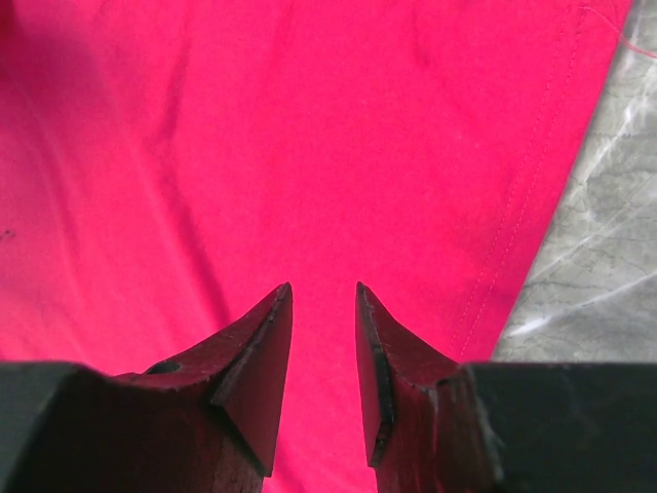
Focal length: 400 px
[INFO] sideways alignment to the fabric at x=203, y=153: 0.075 m left
[INFO] fingertip advance needed to reach the fabric: 0.114 m
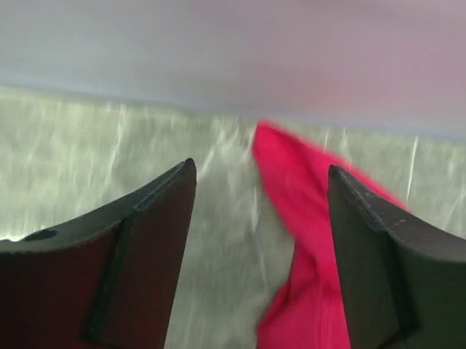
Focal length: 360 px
[INFO] sideways alignment to the crimson cloth at x=304, y=318: 0.028 m right
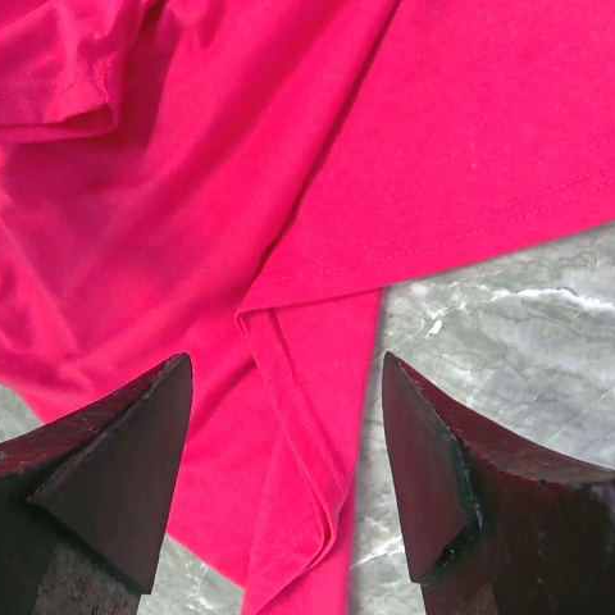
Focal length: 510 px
[INFO] sideways alignment to the fabric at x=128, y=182: 0.095 m left
